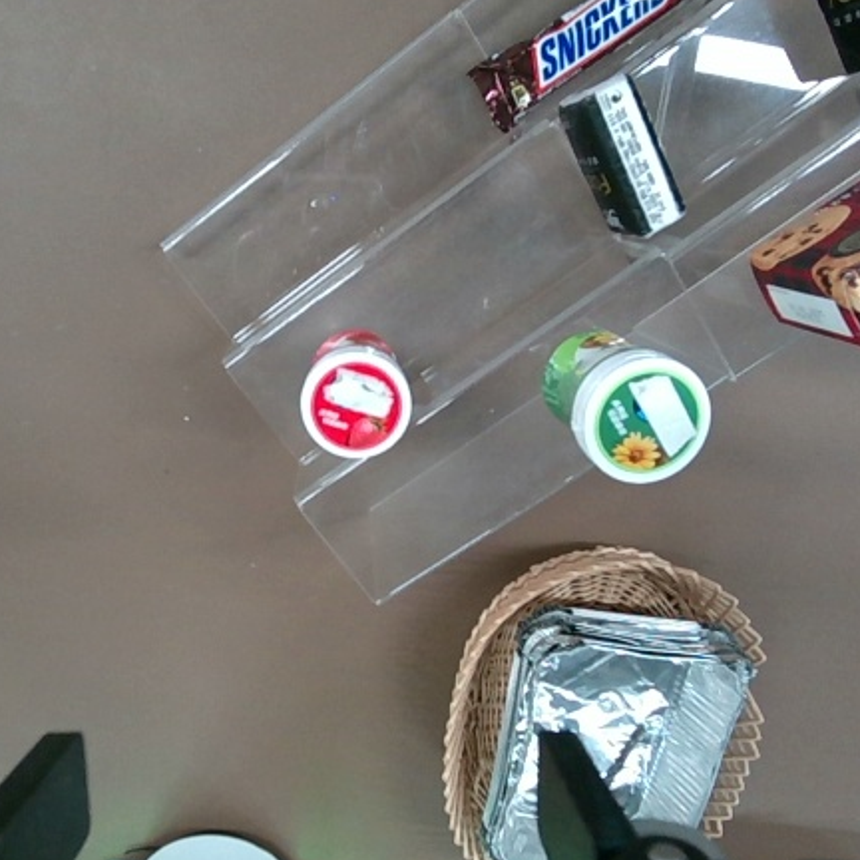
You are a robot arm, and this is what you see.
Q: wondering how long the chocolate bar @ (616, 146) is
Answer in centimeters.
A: ~7.4 centimeters.
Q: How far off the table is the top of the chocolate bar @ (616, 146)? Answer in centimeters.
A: ~14.4 centimeters.
